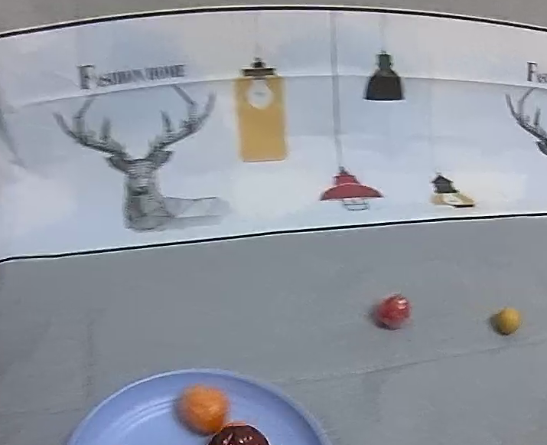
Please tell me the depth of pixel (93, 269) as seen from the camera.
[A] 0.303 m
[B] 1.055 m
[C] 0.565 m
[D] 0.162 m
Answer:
[C]
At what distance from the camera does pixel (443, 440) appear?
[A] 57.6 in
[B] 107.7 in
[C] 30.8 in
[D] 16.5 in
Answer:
[D]
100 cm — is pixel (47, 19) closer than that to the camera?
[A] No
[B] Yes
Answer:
[B]
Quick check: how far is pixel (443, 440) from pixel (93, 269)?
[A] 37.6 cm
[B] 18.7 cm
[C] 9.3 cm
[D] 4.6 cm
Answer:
[A]
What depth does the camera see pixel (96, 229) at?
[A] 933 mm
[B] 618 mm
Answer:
[B]
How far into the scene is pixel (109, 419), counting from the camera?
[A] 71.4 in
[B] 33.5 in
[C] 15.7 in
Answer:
[C]
